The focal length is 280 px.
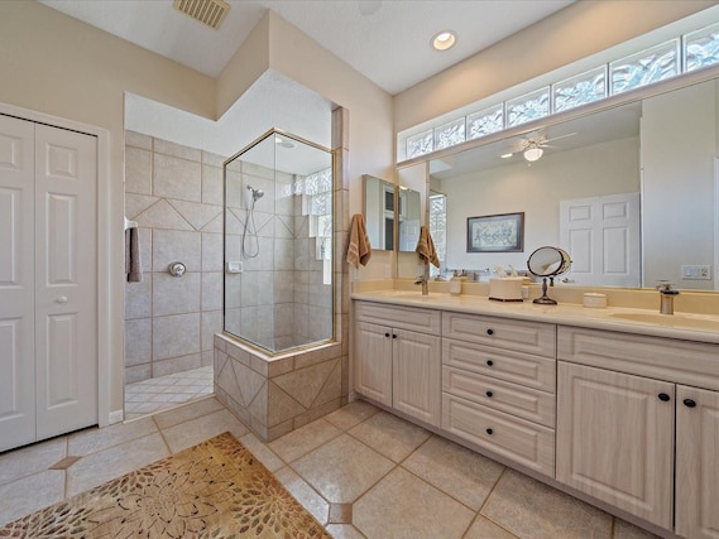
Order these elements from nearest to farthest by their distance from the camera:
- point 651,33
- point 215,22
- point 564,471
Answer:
point 564,471 < point 651,33 < point 215,22

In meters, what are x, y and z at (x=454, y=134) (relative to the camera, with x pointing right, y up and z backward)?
(0.82, 1.17, -2.46)

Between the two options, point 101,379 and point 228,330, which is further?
point 228,330

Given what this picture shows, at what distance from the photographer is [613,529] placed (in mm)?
1214

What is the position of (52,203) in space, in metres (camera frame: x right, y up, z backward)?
(-1.97, 0.42, -1.84)

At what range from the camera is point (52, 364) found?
1.86 metres

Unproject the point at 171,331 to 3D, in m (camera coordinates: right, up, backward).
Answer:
(-1.96, -0.65, -2.97)

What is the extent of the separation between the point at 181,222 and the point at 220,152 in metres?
0.91

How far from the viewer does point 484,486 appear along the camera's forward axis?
57.5 inches

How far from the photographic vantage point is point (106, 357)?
2017mm

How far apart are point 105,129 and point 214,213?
130 cm

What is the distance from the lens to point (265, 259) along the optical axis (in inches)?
98.4

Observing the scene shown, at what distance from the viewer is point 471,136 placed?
92.1 inches

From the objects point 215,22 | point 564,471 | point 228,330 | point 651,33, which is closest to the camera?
point 564,471

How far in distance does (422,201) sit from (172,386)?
9.52ft

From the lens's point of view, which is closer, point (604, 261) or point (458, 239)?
point (604, 261)

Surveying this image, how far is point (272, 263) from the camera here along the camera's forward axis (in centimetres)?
246

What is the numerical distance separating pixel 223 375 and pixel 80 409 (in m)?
0.88

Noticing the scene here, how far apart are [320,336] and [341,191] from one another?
1.19m

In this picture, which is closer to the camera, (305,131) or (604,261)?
(604,261)

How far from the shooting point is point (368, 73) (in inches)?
97.6

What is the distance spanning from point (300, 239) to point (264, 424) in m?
1.44

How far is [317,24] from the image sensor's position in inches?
77.7
